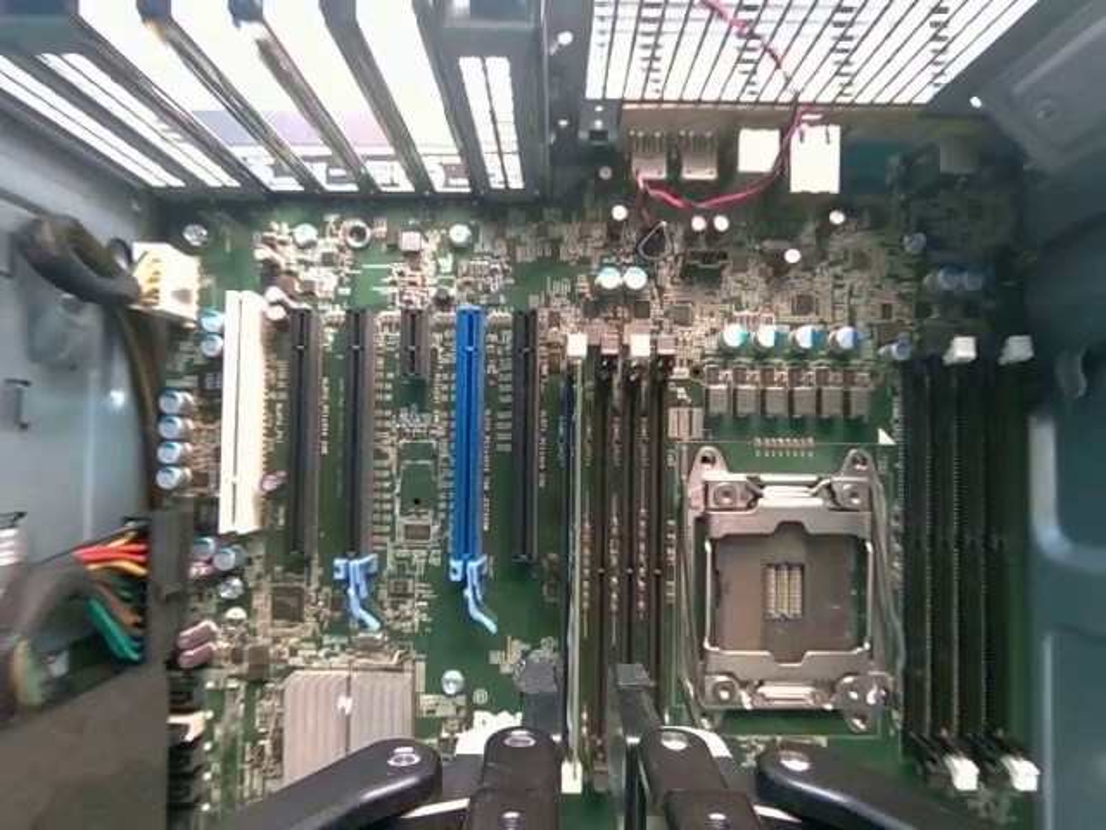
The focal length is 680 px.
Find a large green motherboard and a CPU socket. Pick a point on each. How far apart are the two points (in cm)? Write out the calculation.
Large green motherboard: at (536, 427), depth ≈ 25.1 cm
CPU socket: at (781, 574), depth ≈ 24.9 cm
Difference across the image ≈ 10.5 cm
Depth difference = 25.1 − 24.9 = 0.2 cm
Distance = √(difference across the image² + depth difference²) = √(10.5² + 0.2²) = 10.5 cm
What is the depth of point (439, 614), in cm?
25.2
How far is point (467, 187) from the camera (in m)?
0.248
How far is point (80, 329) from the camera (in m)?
0.217
